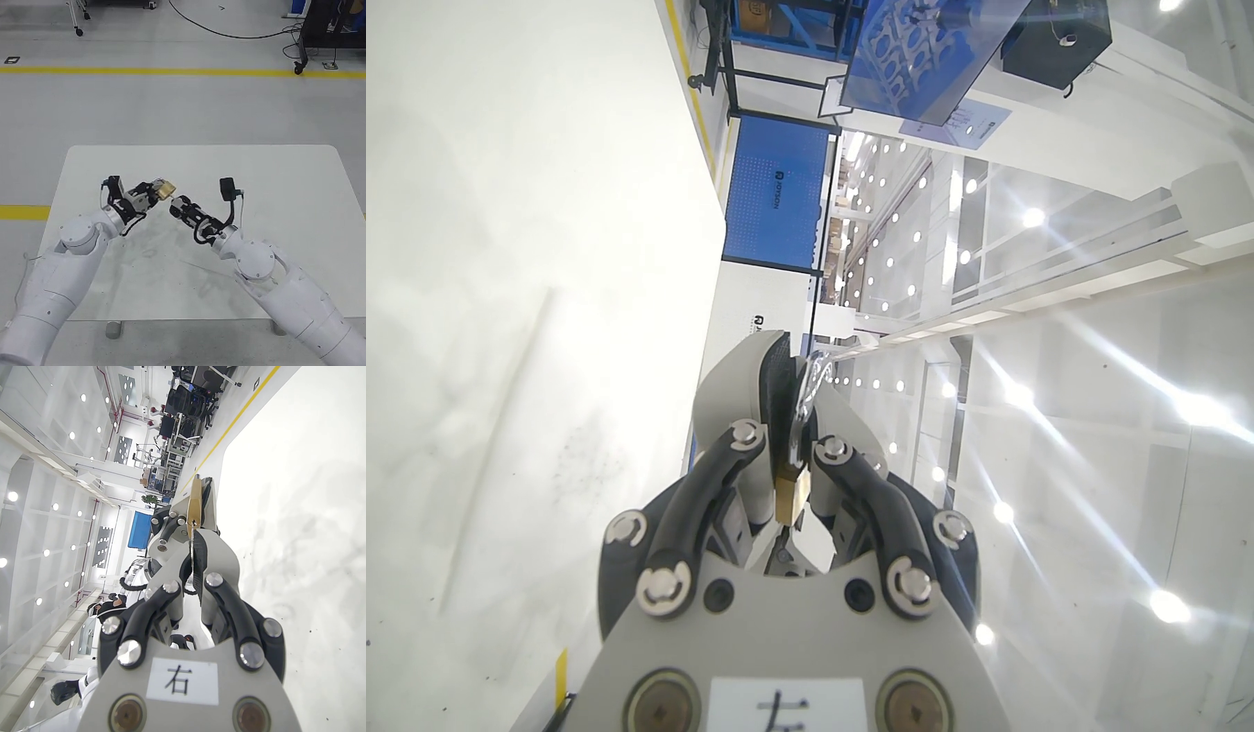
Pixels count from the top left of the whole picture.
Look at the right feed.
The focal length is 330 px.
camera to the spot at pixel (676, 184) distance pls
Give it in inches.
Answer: 15.0 in
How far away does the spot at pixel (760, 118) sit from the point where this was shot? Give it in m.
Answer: 3.223 m
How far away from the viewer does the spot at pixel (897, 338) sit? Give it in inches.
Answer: 340.3 in
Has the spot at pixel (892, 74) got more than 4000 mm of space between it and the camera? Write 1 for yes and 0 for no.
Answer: 0
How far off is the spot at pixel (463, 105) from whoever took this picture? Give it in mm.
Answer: 123 mm
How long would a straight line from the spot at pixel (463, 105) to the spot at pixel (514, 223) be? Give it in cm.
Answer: 5.7 cm
